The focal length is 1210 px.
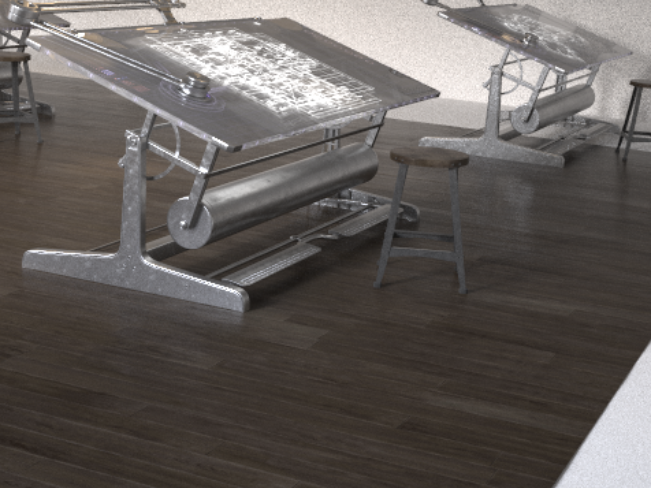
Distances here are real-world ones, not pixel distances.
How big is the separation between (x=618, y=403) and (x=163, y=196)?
119 inches

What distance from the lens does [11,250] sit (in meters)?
4.98

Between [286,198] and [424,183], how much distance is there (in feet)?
6.44

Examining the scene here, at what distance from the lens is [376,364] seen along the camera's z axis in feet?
12.9

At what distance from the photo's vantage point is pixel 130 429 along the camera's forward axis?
333 centimetres

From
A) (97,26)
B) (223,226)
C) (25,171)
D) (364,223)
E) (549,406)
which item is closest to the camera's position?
(549,406)

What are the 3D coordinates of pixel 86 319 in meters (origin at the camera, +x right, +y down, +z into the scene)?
(-0.81, 0.25, 4.20)

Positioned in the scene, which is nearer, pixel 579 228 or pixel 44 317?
pixel 44 317

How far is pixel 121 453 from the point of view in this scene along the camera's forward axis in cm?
318

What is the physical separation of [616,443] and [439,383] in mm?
605

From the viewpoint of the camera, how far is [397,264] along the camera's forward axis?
5119mm

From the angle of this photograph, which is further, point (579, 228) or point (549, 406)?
point (579, 228)

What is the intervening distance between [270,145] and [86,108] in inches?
68.2

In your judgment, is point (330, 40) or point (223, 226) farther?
point (330, 40)

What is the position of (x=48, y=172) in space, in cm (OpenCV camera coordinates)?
(-147, -38, 649)

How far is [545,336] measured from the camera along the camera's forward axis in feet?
14.0

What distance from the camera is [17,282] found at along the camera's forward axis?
458 centimetres

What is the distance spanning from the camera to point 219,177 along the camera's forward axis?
21.8 ft

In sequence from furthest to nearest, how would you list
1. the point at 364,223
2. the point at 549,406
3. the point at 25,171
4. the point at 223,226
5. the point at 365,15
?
the point at 365,15 → the point at 25,171 → the point at 364,223 → the point at 223,226 → the point at 549,406

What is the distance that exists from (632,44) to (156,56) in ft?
19.9

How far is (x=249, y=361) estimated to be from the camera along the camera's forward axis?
3887 millimetres

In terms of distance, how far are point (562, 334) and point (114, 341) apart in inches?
61.6

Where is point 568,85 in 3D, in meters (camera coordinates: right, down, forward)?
(2.05, -1.34, 10.09)
